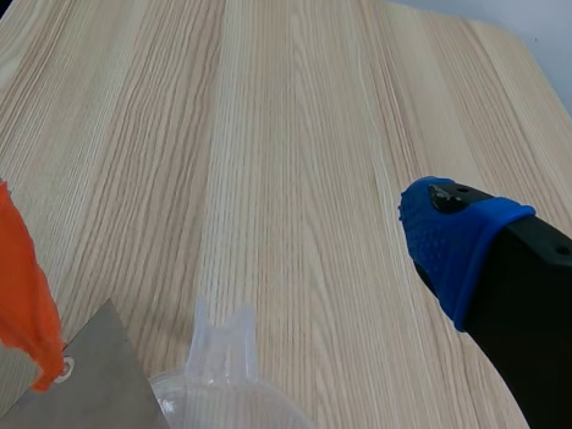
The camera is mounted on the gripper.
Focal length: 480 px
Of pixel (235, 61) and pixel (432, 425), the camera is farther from pixel (235, 61).
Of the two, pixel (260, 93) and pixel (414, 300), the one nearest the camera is pixel (414, 300).
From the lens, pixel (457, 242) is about 9.3 centimetres away.
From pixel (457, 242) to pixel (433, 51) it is 52.0 centimetres.
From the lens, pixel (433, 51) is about 55.6 centimetres away.
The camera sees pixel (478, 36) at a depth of 60.6 centimetres.
